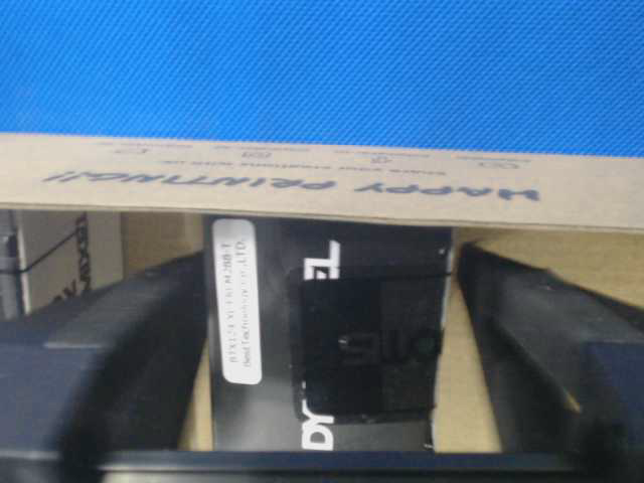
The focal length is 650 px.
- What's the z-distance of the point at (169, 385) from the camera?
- Around 12.6 cm.
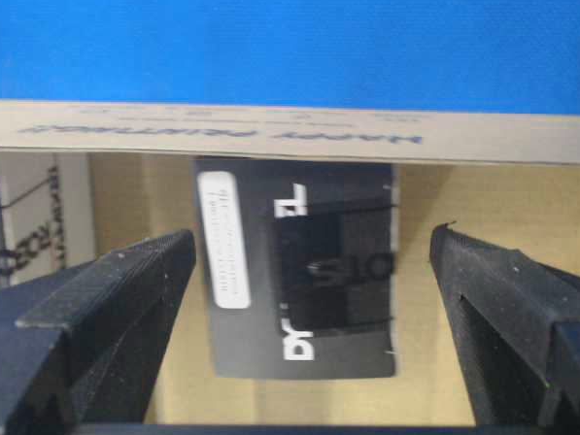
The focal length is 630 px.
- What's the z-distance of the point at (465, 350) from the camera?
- Around 12.9 cm.
